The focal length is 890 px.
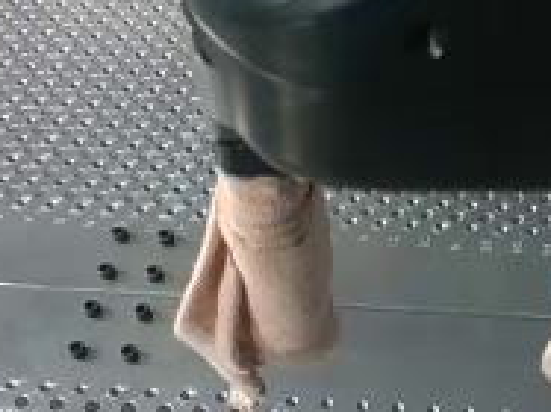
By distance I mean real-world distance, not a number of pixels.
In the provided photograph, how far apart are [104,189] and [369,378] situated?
236 mm

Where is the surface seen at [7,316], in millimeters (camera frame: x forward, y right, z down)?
(564, -159, 67)

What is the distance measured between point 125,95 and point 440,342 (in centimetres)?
31.9

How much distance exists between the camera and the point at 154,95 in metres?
0.70

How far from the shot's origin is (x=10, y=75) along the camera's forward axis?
2.384 ft

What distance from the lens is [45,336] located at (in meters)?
0.55

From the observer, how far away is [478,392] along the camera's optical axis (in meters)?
0.49

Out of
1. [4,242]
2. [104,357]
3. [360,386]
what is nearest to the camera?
[360,386]

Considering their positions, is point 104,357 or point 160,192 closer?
point 104,357

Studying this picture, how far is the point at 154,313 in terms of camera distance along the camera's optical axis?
554mm

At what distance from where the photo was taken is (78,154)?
659mm

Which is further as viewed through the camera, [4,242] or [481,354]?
[4,242]

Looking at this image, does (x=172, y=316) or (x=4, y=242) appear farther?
(x=4, y=242)

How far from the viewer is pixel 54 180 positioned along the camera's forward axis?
642 mm

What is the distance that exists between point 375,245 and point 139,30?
0.972ft

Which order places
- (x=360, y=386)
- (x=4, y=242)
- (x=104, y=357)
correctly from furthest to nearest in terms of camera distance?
(x=4, y=242)
(x=104, y=357)
(x=360, y=386)

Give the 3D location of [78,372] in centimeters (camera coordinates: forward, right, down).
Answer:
(53.0, -11.2, 9.6)

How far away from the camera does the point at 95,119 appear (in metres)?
0.68

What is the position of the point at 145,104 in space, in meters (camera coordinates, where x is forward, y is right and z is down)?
(0.690, -0.094, -0.074)

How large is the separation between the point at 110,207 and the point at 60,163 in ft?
0.20

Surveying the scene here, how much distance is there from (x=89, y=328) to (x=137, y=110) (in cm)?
19.6

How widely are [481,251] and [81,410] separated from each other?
0.848ft

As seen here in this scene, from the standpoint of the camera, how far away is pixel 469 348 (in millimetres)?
512
